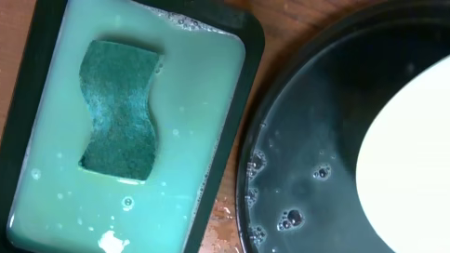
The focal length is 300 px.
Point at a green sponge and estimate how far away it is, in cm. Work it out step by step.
Location: (122, 112)
Edges: (115, 176), (120, 43)
Apparent size = √((120 − 115)² + (176 − 43)²) = 133 px
Actual size ≈ 11.2 cm
Depth = focal length × actual size / apparent size = 300 × 11.2 / 133 = 25.3 cm
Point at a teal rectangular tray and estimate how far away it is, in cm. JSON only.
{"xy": [3, 195], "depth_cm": 27.4}
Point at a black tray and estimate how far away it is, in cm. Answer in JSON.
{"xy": [300, 167], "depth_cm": 29.7}
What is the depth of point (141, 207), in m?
0.29
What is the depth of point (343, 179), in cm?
30.0
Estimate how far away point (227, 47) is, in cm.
27.9
